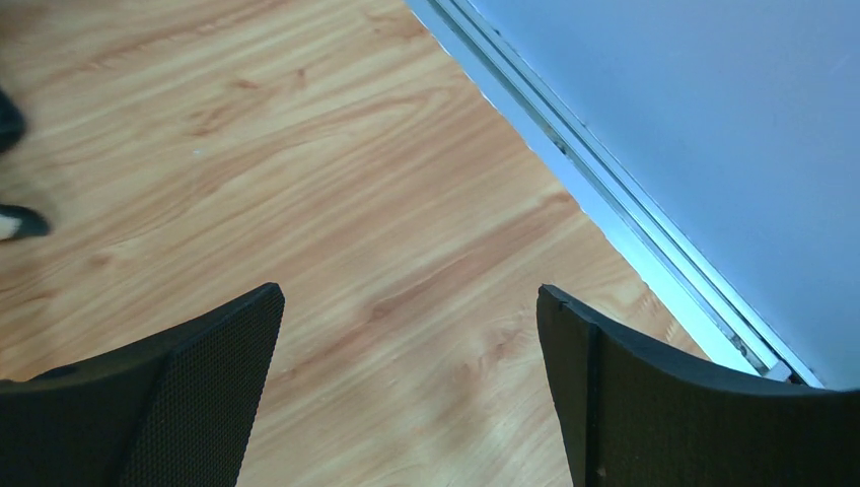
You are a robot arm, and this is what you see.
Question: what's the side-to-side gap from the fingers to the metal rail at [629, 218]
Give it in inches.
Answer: About 5.9 inches right, I think.

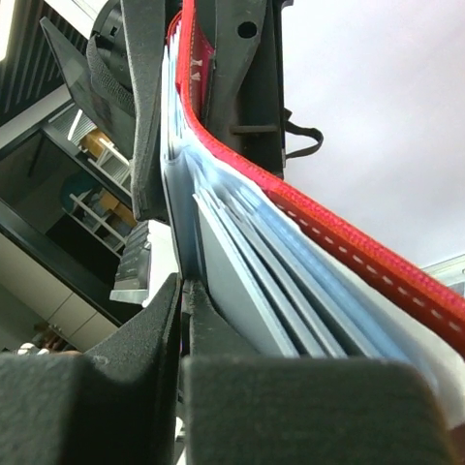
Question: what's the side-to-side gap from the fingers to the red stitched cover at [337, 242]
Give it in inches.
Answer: About 1.3 inches right, I think.

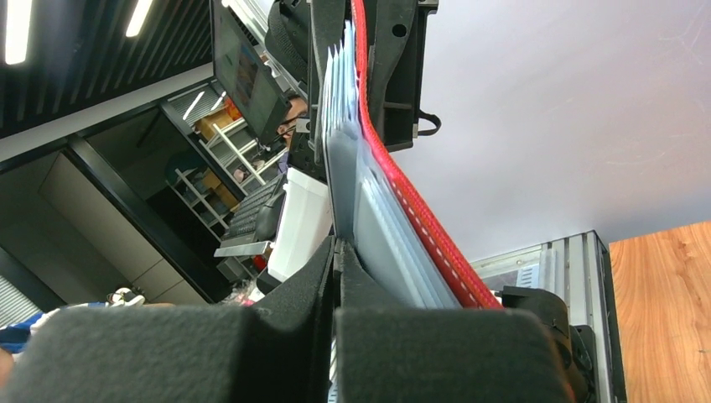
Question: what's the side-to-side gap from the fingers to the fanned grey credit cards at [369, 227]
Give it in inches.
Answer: About 0.5 inches right, I think.

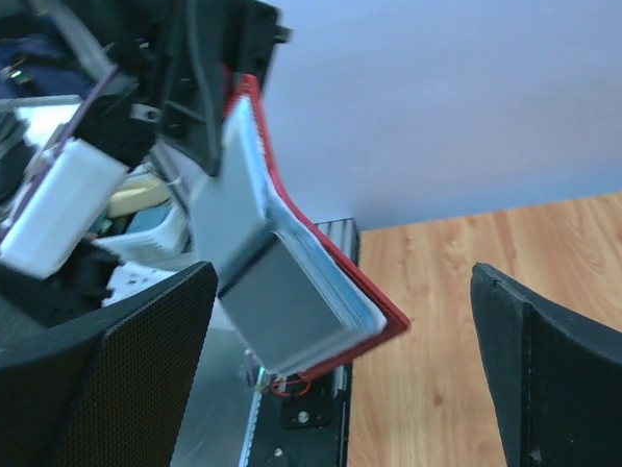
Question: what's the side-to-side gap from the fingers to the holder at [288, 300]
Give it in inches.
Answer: About 1.1 inches left, I think.

